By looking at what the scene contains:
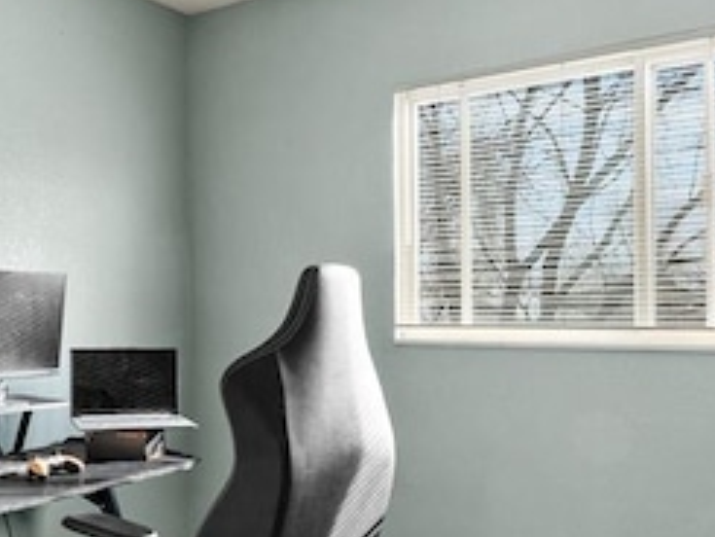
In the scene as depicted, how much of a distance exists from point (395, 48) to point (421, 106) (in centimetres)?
25

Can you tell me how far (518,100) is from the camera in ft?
10.6

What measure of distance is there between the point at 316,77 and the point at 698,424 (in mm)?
1892

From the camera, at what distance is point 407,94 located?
341cm

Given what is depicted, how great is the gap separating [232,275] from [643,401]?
5.54 feet

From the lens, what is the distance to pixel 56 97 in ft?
10.3

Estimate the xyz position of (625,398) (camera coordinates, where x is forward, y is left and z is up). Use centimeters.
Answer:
(296, -84, -43)

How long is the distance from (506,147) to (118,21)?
1.66m

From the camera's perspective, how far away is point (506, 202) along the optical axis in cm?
326

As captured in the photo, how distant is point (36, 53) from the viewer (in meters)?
3.05

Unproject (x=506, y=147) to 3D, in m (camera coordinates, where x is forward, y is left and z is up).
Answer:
(3.26, -0.50, 0.43)

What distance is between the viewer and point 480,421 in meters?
3.17

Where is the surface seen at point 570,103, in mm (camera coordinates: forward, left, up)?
(3164, -698, 566)

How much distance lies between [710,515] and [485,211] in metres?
1.23

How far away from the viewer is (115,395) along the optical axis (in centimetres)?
290

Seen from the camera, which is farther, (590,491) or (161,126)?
(161,126)

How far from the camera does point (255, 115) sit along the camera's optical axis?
12.0ft

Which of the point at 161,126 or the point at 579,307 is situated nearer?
the point at 579,307

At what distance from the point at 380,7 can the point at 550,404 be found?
64.2 inches

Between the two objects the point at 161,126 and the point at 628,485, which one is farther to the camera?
the point at 161,126

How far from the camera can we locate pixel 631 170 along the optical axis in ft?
9.99
